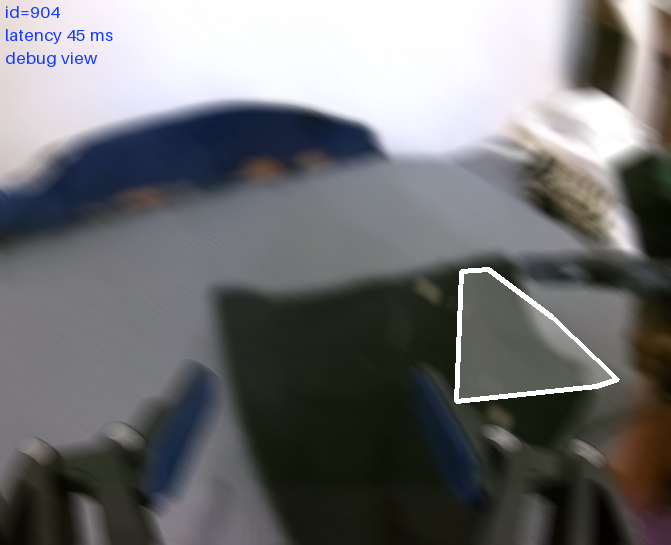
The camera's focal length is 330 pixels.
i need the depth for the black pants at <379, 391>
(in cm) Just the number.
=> 22.0
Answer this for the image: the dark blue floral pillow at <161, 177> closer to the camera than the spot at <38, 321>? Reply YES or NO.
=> NO
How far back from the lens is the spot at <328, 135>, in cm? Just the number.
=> 52.3
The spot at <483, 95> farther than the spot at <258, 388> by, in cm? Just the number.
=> 53.9
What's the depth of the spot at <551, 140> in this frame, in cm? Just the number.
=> 81.5
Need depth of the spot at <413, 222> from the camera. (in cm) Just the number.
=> 44.5
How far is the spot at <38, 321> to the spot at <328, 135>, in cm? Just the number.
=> 50.0
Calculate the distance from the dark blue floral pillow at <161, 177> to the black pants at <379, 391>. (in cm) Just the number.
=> 38.5
